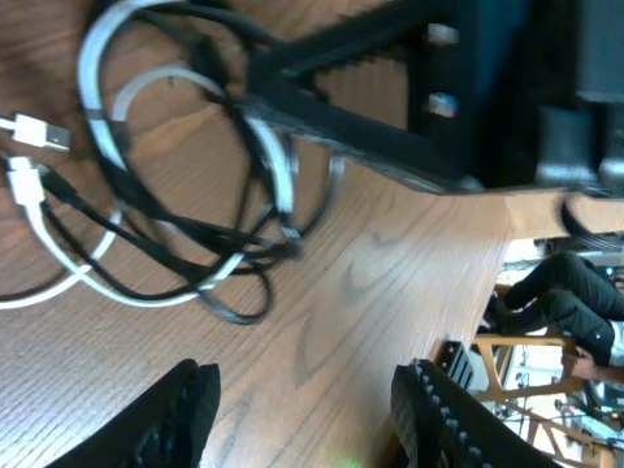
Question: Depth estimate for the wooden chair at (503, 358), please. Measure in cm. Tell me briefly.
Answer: I'd estimate 208.6 cm.

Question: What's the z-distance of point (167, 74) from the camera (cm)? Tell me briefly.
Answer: 29.2 cm.

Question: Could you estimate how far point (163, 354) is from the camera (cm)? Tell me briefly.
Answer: It's about 27.4 cm away.

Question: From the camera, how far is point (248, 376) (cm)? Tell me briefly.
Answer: I'd say 32.3 cm.

